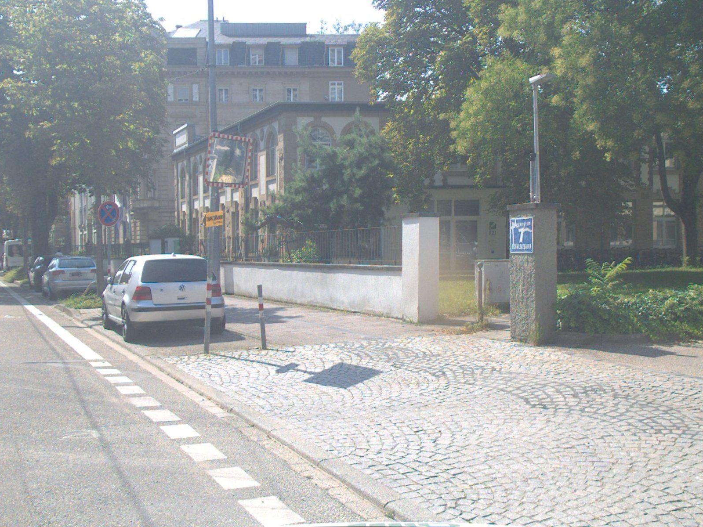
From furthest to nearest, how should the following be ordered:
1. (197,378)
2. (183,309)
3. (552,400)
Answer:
(183,309) > (197,378) > (552,400)

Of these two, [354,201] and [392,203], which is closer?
[354,201]

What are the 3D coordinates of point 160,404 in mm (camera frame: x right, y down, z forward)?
(-1922, 1352, 7195)

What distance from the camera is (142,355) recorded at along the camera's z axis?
10.8 meters

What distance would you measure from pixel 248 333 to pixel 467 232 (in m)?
27.8

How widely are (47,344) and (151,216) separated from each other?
164 ft

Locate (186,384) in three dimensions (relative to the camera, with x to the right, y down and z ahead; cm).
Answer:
(-198, 137, 853)

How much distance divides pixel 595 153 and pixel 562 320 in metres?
8.97

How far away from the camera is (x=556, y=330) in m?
10.3

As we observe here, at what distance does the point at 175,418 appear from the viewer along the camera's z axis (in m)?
6.64

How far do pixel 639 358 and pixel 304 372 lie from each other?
4.22 m

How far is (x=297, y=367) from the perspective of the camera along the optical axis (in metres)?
9.25

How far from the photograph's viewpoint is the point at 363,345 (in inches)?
414

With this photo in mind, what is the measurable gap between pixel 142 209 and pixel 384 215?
118ft

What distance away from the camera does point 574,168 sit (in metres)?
18.6

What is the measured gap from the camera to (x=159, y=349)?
11.1 m

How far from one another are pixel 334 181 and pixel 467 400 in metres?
20.9

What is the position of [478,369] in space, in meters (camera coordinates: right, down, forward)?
(1.53, 1.22, 8.55)

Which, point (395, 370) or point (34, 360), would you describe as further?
point (34, 360)

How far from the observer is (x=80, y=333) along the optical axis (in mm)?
14091

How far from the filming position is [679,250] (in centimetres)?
3395

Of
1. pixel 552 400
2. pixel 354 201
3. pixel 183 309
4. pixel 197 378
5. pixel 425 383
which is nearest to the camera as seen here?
pixel 552 400

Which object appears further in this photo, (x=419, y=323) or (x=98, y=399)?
(x=419, y=323)
